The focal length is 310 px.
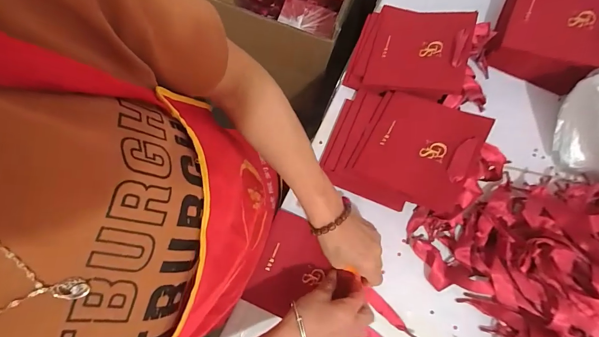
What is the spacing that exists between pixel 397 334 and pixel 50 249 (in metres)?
0.44

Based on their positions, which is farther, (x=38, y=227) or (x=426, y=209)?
(x=426, y=209)

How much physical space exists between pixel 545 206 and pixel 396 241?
7.98 inches

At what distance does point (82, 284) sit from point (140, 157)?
0.07 meters

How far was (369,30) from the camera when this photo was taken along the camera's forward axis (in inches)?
20.89

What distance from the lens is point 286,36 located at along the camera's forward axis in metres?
0.59

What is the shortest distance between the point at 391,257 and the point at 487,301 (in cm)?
13.8

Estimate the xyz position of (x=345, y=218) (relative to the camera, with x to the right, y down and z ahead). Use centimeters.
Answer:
(5.3, 5.9, 37.1)

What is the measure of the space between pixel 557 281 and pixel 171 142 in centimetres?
48.8

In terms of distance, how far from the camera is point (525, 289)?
16.53 inches

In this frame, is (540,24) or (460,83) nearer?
(460,83)

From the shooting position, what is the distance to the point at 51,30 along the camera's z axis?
0.14 meters

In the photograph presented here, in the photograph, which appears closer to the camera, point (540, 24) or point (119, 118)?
point (119, 118)

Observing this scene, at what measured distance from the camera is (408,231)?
47.6 centimetres

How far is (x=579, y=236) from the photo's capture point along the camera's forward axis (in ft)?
1.35

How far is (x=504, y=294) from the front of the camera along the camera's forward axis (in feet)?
1.42

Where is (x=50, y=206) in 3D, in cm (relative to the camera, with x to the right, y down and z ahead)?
(-11.7, 1.8, 14.3)

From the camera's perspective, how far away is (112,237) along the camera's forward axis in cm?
16.5

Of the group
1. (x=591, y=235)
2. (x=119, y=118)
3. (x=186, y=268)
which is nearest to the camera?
(x=119, y=118)

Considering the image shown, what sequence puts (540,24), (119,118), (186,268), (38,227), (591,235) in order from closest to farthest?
(38,227), (119,118), (186,268), (591,235), (540,24)

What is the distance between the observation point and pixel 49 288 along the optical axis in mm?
149

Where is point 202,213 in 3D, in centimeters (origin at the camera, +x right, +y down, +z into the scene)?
(-6.5, 3.0, 20.6)
